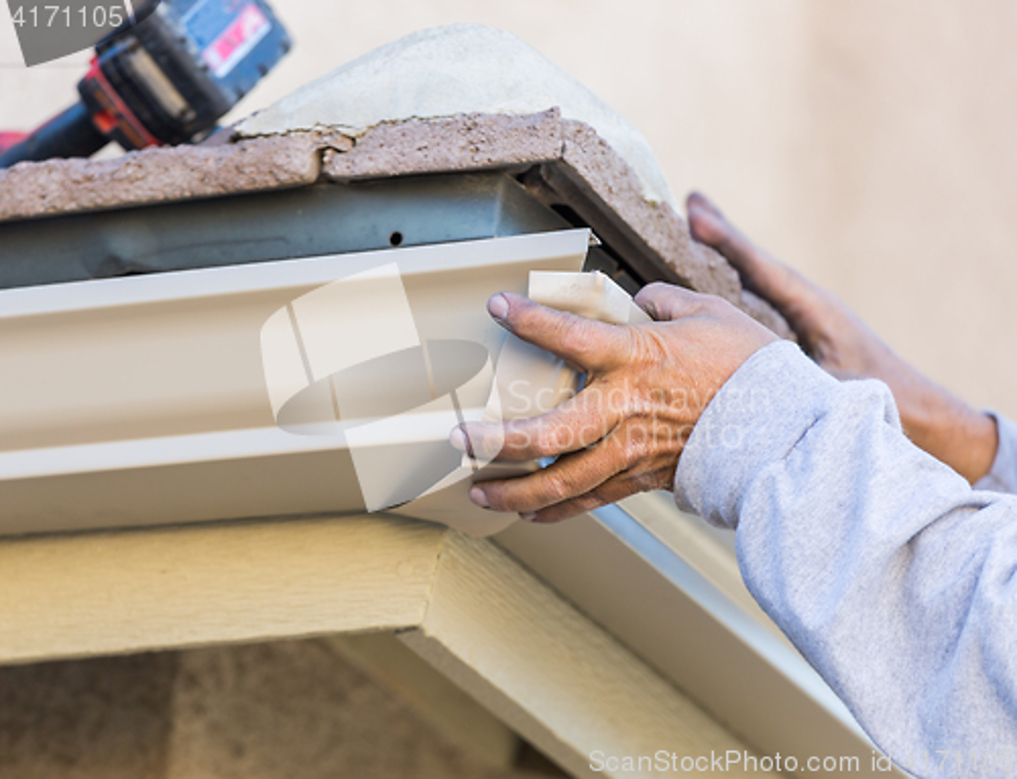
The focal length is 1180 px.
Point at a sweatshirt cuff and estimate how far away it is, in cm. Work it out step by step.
Location: (749, 430)
Edges: (686, 509), (806, 356)
Span in the image = sqrt((806 - 686)^2 + (509 - 356)^2) = 194 px
True span: about 10.0 cm
Depth = focal length * true span / span in the image = 1180 * 10.0 / 194 = 60.8 cm
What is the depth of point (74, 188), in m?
0.606
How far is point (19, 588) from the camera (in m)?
0.688
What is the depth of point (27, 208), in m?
0.607
